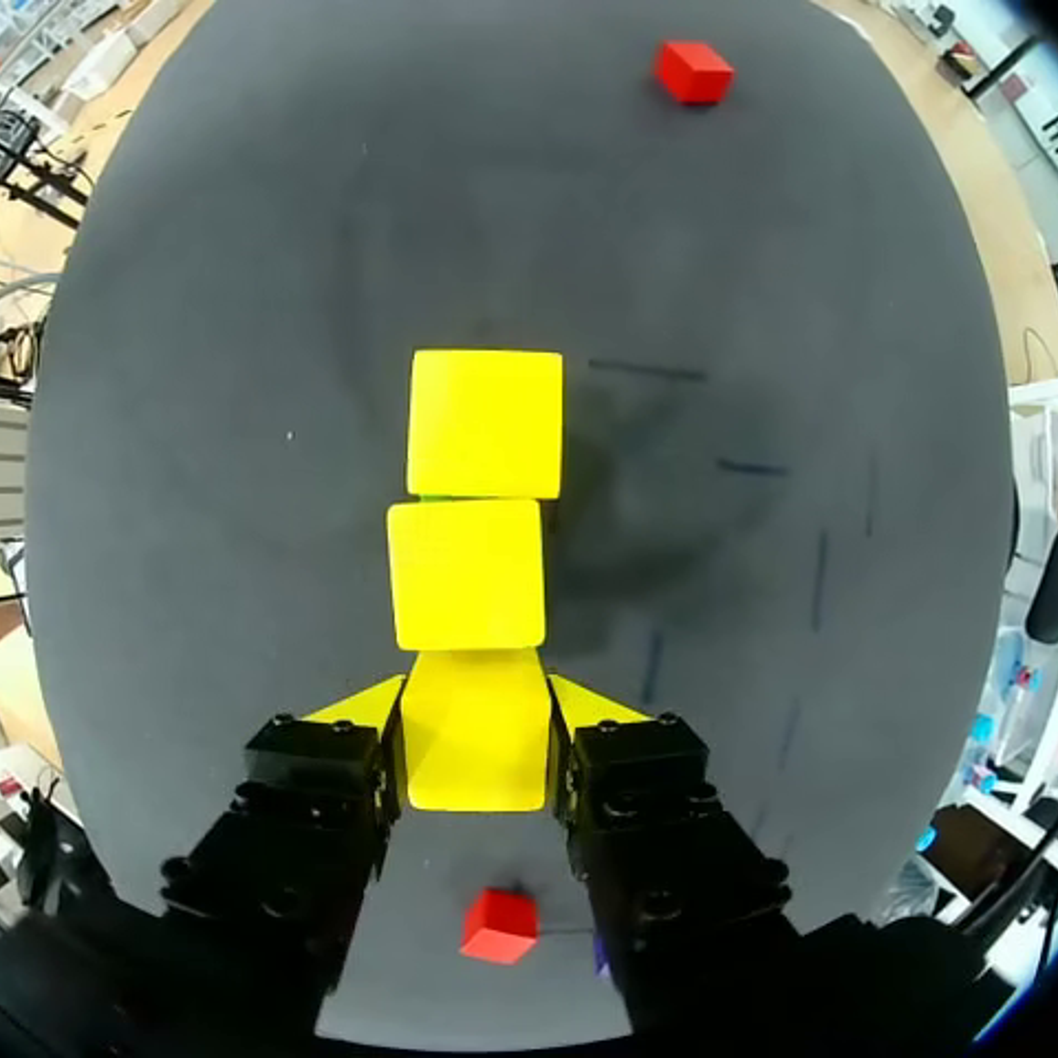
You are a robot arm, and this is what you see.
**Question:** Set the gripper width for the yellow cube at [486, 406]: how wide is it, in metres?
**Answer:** Something like 0.030 metres.

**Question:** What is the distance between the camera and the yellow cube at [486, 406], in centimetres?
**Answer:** The yellow cube at [486, 406] sits about 9.1 centimetres away.

